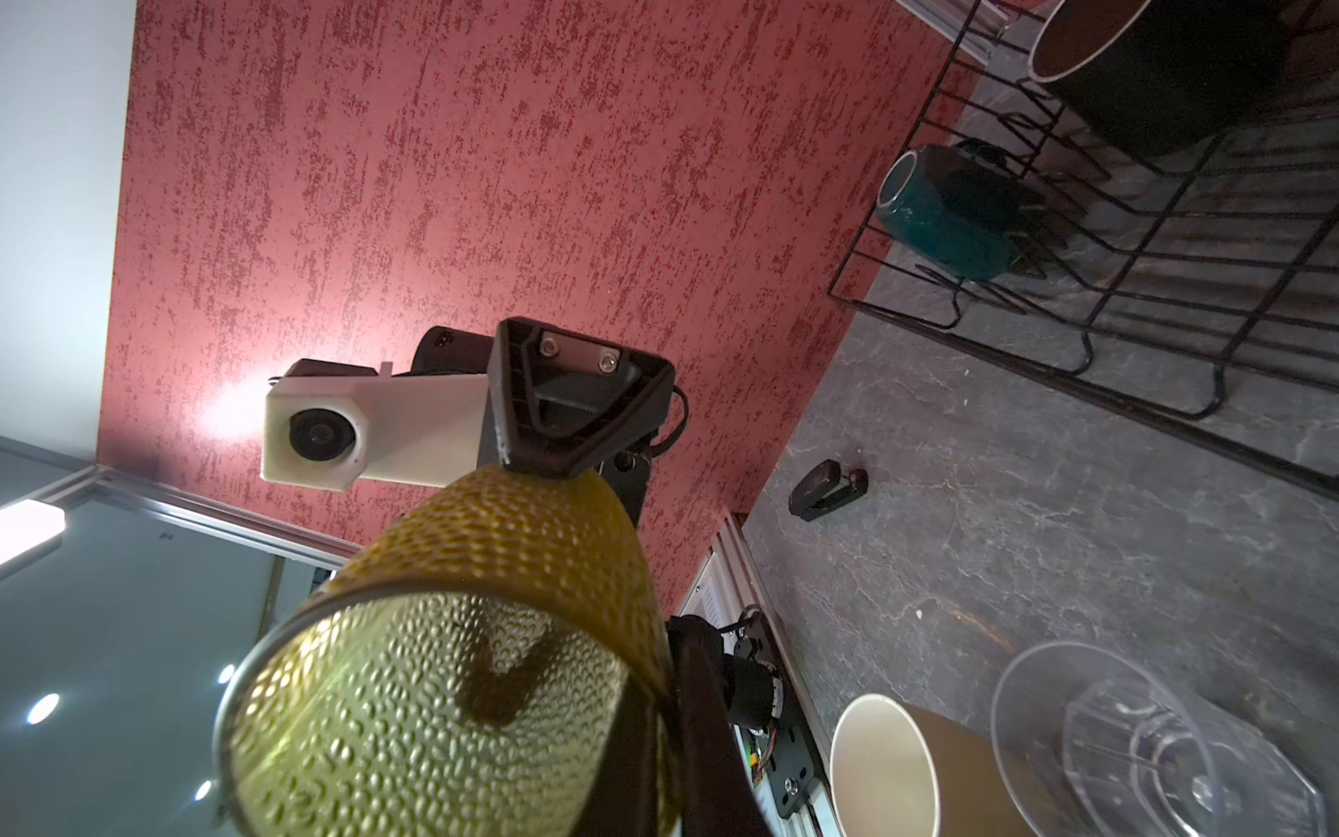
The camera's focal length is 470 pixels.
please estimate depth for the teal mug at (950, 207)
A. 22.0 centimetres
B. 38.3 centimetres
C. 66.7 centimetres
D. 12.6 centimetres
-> B.
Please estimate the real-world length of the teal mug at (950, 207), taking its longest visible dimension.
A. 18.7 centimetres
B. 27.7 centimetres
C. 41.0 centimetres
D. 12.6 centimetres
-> D.
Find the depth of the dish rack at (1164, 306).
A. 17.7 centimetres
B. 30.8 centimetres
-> B.
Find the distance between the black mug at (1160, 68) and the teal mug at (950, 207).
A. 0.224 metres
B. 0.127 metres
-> B.
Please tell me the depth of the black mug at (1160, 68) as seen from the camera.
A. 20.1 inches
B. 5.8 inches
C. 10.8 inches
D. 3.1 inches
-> C.
